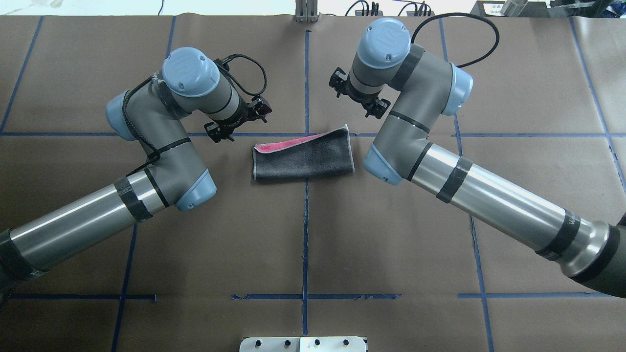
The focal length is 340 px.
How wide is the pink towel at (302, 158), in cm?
10.8
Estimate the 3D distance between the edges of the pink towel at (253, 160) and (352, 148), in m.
0.25
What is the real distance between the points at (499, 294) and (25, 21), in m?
1.49
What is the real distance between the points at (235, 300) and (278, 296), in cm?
9.4
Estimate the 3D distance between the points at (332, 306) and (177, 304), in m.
0.34
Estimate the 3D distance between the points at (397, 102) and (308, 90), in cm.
41.9
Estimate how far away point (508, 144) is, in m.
0.89
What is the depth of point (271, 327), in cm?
73.5
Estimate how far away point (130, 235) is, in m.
0.80
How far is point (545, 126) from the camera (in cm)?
90.8
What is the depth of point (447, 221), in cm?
82.2
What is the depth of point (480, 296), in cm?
76.0
